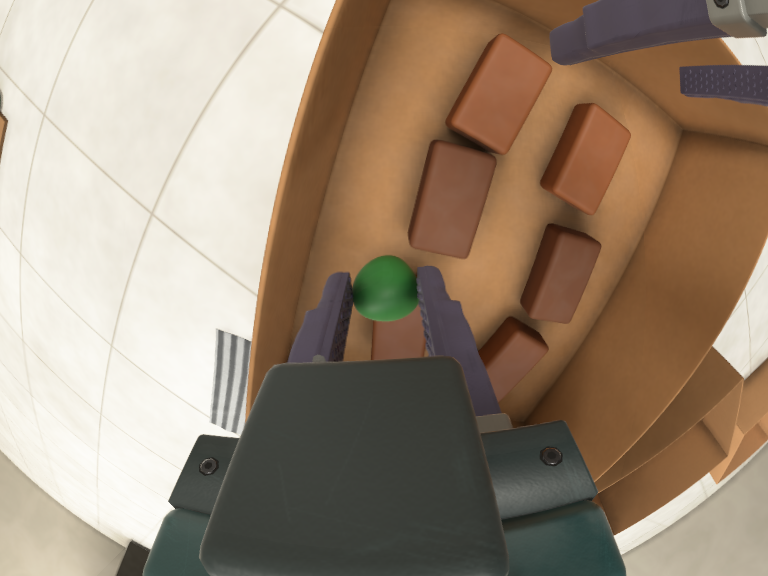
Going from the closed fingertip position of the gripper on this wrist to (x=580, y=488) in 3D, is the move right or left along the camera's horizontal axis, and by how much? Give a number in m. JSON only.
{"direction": "right", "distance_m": 0.034}

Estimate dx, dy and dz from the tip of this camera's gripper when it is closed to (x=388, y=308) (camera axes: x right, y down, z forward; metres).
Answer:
(0.002, 0.012, -0.007)

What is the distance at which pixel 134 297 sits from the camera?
483 mm

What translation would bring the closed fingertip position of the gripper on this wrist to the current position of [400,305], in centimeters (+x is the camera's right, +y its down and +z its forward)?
(0.8, 1.1, -0.6)

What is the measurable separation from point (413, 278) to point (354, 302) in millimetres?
32

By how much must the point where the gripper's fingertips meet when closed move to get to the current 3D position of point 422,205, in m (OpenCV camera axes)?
(0.042, -0.090, 0.192)

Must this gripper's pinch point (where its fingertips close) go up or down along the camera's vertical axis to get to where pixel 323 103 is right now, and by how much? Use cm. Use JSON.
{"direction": "up", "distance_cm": 12.9}

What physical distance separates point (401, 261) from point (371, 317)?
32mm

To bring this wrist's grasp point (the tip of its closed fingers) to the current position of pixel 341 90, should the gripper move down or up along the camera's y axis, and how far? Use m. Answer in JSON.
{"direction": "up", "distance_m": 0.170}

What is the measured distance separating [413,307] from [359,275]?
0.032 metres

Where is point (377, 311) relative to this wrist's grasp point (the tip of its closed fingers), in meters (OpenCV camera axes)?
(-0.003, 0.014, -0.006)

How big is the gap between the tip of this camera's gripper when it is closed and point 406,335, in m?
0.277

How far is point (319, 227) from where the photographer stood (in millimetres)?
423

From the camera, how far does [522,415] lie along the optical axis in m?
0.585

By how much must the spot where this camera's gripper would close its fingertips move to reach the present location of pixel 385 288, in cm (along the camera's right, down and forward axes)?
(0.0, 0.2, -1.0)

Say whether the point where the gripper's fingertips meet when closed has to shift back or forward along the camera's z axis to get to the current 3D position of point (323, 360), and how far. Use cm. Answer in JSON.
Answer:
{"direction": "back", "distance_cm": 11.5}

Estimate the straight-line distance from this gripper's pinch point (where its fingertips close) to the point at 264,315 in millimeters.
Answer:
126

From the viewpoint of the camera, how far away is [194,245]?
441 millimetres

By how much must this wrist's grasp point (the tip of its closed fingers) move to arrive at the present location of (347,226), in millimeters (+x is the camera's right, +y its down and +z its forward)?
(-47, -77, 254)

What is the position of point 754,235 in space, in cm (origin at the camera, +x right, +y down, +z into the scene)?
(43.1, -6.1, 20.9)
